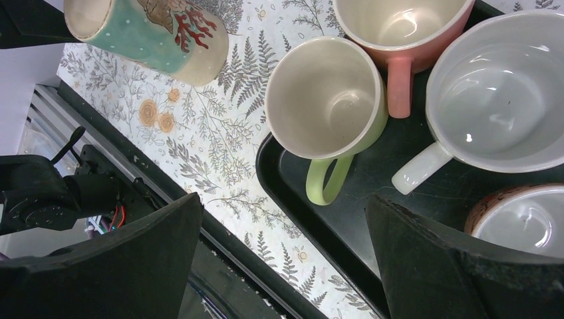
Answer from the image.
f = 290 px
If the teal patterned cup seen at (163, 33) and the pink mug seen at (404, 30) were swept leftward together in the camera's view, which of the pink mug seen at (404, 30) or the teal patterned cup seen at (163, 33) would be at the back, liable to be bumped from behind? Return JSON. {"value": "the pink mug"}
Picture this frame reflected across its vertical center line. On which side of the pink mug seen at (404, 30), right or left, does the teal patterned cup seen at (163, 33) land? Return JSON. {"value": "right"}
